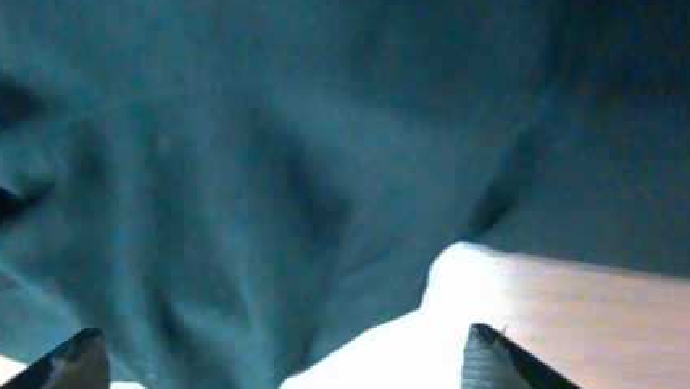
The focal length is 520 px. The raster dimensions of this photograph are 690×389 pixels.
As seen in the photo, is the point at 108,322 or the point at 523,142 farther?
the point at 108,322

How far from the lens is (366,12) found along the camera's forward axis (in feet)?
0.52

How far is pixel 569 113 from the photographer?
166 mm

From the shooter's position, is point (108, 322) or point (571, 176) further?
point (108, 322)

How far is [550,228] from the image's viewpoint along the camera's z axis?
0.594 ft

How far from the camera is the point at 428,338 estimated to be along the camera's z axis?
0.683 ft

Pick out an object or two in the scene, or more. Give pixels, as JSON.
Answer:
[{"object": "black fabric", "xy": [239, 196]}]

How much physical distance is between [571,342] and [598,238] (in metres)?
0.04

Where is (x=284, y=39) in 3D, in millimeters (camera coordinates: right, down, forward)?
(-19, -49, 163)

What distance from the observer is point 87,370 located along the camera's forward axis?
3.25 inches

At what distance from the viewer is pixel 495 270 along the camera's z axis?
7.58 inches

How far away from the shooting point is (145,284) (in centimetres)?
21.7

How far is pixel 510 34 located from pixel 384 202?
6.6cm

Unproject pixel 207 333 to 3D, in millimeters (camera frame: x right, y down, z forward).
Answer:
(-60, 60, 224)

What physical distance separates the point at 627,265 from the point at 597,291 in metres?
0.01

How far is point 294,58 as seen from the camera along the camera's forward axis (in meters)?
0.17
